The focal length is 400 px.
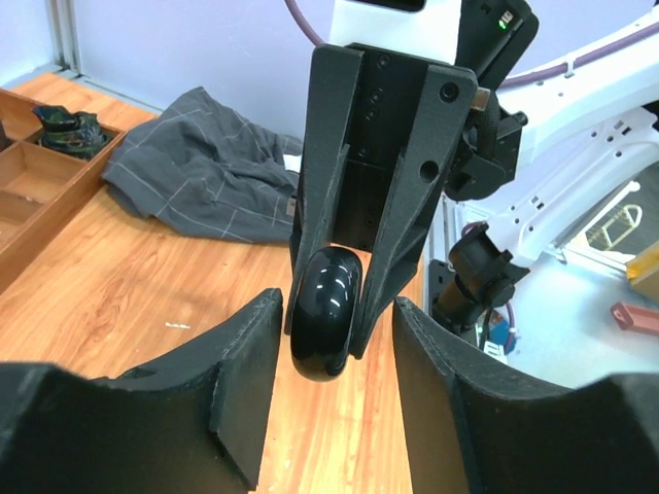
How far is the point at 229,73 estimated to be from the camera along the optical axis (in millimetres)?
728

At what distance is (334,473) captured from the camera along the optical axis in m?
0.390

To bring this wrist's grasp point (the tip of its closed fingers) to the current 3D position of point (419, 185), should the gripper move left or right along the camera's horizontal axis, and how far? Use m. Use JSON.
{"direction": "right", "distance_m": 0.036}

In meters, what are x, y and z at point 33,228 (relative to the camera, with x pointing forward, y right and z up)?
(0.420, -0.320, 0.023)

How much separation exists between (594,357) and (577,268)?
0.756 feet

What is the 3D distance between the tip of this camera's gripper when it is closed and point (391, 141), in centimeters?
8.5

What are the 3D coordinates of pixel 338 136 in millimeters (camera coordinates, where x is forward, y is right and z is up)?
(172, 1, 49)

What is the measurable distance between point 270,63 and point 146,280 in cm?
44.6

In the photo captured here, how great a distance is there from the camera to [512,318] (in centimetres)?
59.0

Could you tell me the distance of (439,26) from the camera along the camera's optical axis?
0.575 feet

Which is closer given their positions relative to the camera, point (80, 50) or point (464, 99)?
point (464, 99)

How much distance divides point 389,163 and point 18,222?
18.60 inches

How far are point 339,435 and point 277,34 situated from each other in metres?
0.620

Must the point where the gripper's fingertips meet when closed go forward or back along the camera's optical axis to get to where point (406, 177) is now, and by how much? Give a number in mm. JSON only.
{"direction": "forward", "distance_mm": 19}

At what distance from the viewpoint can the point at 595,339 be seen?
2.174 feet

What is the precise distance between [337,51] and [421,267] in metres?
0.512

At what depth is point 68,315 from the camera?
0.412m

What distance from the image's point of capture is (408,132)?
186 mm

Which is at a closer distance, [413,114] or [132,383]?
[132,383]

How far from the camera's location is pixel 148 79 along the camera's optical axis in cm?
75.6

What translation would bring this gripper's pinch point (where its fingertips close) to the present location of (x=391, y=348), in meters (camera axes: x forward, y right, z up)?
(0.368, 0.073, -0.107)

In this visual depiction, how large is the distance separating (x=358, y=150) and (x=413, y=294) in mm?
432

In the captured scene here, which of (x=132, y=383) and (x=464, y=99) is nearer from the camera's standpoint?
(x=132, y=383)

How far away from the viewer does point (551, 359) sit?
59.6cm

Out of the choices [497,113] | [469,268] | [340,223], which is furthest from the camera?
[469,268]

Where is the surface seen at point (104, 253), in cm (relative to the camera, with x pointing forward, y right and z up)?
(47.6, -27.6, -0.4)

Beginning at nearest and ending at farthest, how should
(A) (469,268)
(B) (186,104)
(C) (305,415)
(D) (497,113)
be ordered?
(D) (497,113)
(C) (305,415)
(A) (469,268)
(B) (186,104)
